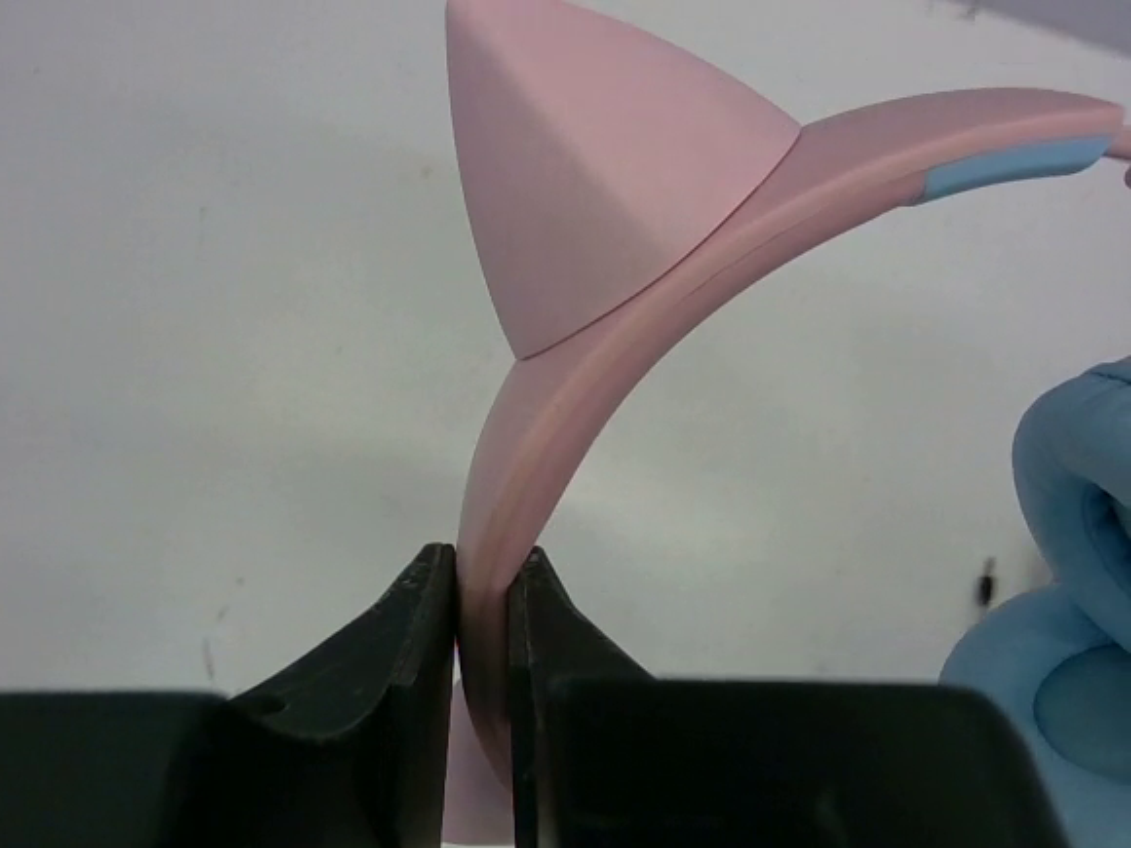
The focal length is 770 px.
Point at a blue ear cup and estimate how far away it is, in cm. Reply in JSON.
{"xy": [1050, 657], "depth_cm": 17.7}
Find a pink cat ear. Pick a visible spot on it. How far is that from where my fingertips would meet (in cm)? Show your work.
Where the fingertips would meet: at (482, 562), depth ≈ 14.9 cm
Pink cat ear: at (609, 147), depth ≈ 10.3 cm
Forward = object depth - fingertip depth = 10.3 - 14.9 = -4.6 cm
Right of the fingertips ≈ 1.9 cm
Down from the fingertips ≈ -6.1 cm
Total distance = sqrt(forward^2 + right^2 + down^2) = sqrt((-4.6)^2 + 1.9^2 + (-6.1)^2) = 7.9 cm
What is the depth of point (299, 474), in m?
0.47
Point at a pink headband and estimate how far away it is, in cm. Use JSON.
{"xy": [638, 186], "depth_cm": 10.0}
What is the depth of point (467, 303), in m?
0.49
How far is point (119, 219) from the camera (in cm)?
47.0
